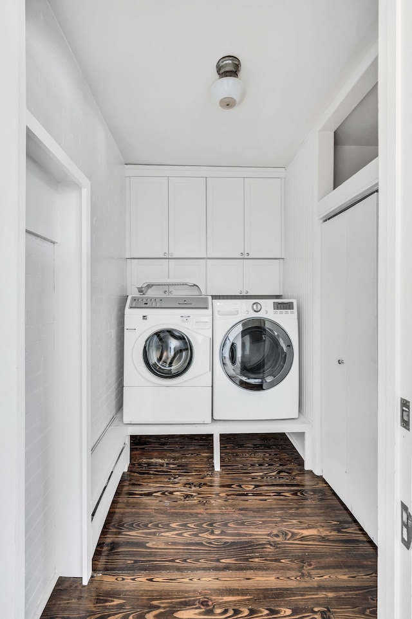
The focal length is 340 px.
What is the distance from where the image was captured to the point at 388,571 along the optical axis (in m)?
0.76

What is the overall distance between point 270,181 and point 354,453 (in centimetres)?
234

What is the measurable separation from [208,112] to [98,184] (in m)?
0.84

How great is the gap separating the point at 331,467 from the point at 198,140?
2480 millimetres

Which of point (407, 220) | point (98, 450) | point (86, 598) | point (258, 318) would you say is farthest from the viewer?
point (258, 318)

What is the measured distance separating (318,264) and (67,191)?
1650mm

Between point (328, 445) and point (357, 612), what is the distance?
95cm

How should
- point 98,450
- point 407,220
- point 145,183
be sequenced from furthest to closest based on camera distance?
point 145,183, point 98,450, point 407,220

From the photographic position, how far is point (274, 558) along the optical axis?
1616mm

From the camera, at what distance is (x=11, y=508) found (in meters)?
0.69

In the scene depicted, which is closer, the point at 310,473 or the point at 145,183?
the point at 310,473

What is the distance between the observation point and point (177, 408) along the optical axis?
99.1 inches

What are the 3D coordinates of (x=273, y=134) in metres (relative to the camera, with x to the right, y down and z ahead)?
(0.50, -1.27, 2.46)

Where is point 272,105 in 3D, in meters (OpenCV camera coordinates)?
(0.41, -1.27, 2.09)

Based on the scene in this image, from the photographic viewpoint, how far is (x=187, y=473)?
95.0 inches

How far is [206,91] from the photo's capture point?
1.93 meters

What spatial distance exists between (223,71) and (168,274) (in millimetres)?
1721

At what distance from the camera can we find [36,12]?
126 centimetres

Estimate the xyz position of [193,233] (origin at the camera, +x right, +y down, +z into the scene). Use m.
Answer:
(-0.11, -0.69, 3.08)

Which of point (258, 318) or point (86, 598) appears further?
point (258, 318)

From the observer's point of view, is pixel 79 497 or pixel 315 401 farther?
pixel 315 401

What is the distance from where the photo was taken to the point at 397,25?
74 cm

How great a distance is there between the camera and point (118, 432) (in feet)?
7.75
